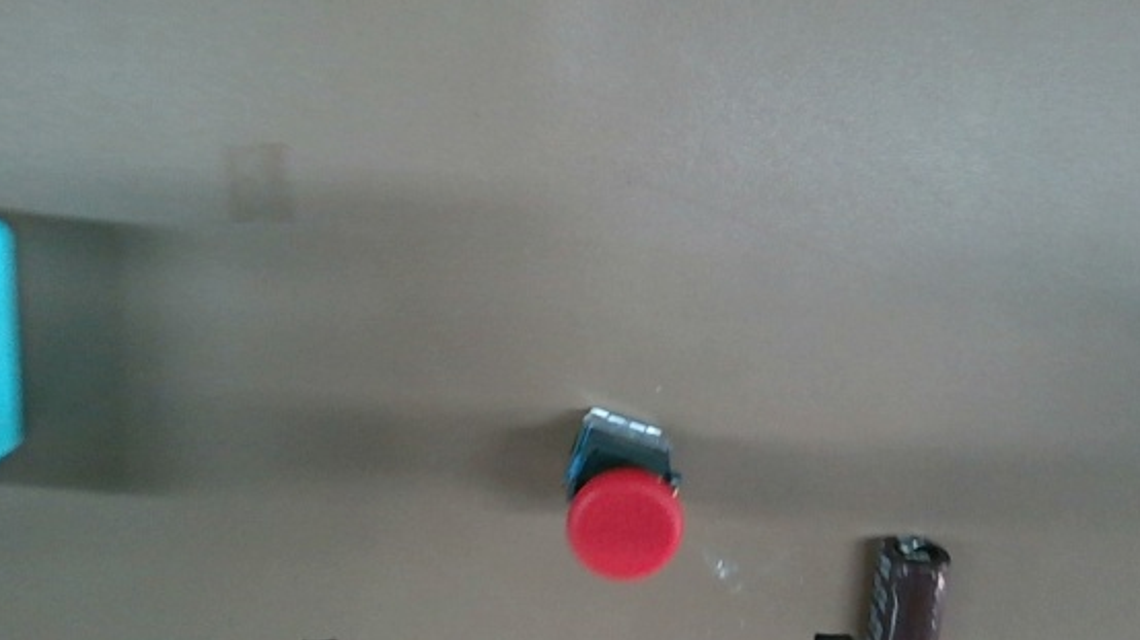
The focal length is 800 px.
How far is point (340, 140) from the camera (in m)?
0.298
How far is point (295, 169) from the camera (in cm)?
29.9
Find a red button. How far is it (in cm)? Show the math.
Position in the image: (628, 519)
Endpoints: (568, 524), (682, 524)
Span in pixels = 682 - 568 = 114 px
Real span ≈ 3.7 cm
Distance = focal length × real span / span in pixels = 800 × 3.7 / 114 = 26.0 cm
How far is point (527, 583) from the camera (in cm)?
34.5
